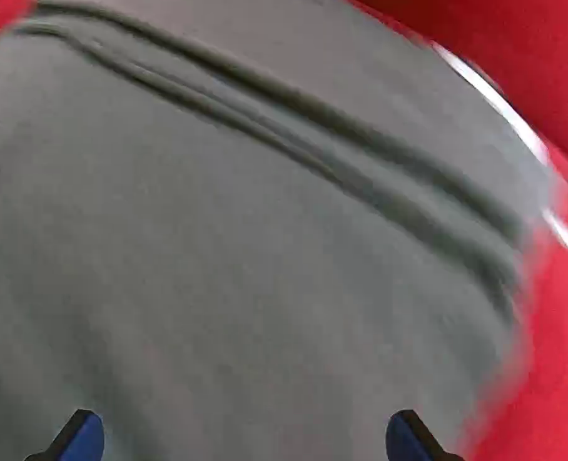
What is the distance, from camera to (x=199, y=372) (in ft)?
0.465

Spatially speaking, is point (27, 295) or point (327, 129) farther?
point (327, 129)

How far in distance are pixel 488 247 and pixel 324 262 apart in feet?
0.380

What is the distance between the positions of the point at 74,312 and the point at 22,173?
84 millimetres

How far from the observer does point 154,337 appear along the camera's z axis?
0.144m

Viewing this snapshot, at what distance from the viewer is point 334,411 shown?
148 mm

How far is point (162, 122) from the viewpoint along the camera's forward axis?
0.652 ft

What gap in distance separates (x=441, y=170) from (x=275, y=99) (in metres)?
0.112

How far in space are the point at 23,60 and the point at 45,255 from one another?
6.43 inches

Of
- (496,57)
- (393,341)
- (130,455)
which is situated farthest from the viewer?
(496,57)

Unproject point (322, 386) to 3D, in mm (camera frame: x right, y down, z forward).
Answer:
(17, 65, 152)

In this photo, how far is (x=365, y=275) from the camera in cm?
18.4

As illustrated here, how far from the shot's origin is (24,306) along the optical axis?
13.4 cm

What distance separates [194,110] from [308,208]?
87 millimetres

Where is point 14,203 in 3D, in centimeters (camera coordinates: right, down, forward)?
(-12.9, -1.9, 15.4)

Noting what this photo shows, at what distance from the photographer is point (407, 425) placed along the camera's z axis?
0.302ft

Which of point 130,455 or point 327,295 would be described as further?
point 327,295

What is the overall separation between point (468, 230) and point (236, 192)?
0.141m

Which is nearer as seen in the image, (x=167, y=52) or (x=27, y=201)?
(x=27, y=201)

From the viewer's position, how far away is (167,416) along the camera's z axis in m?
0.130

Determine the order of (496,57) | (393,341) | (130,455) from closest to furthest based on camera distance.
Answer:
(130,455), (393,341), (496,57)

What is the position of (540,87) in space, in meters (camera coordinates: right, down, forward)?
(0.266, -0.163, 0.317)

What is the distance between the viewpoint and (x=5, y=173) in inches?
6.31
